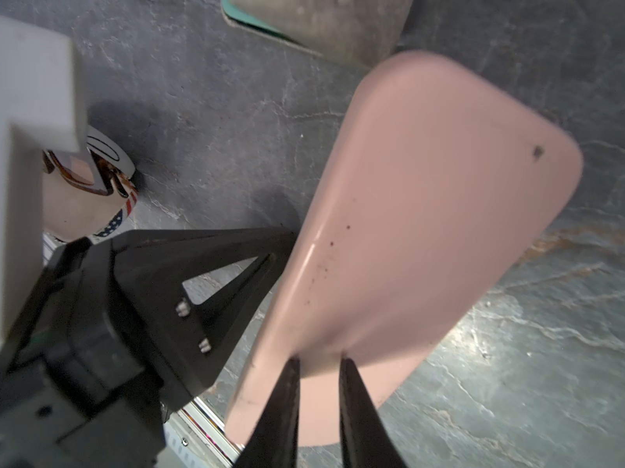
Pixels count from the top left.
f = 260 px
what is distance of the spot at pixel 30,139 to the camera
7.1cm
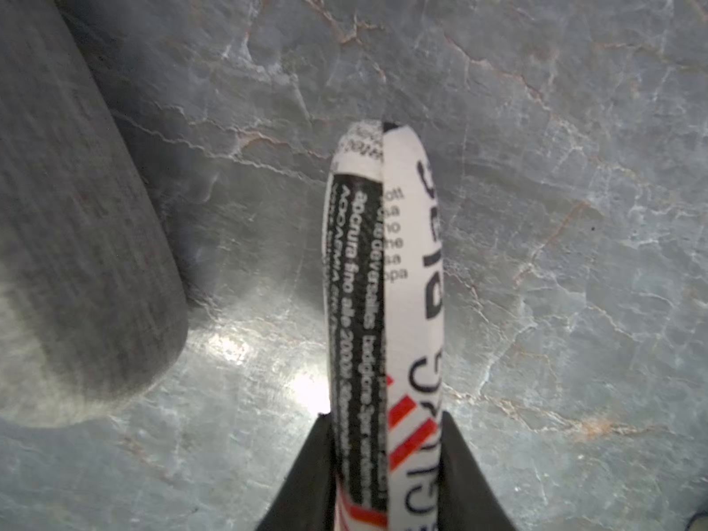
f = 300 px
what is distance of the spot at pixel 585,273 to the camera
12.2cm
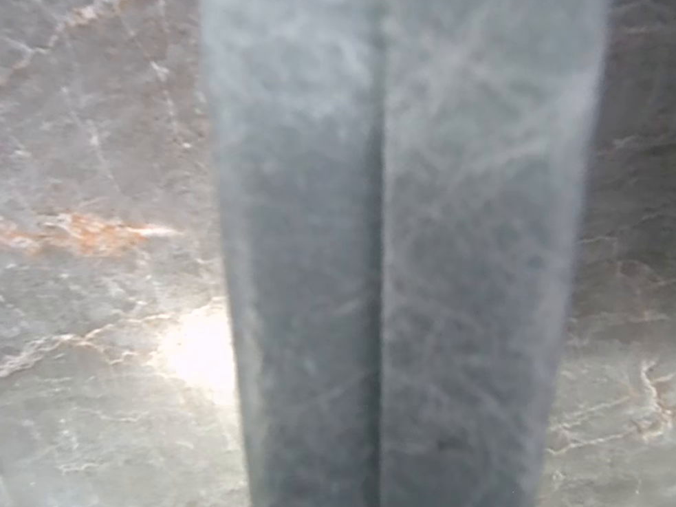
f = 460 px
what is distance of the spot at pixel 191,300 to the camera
13.1cm
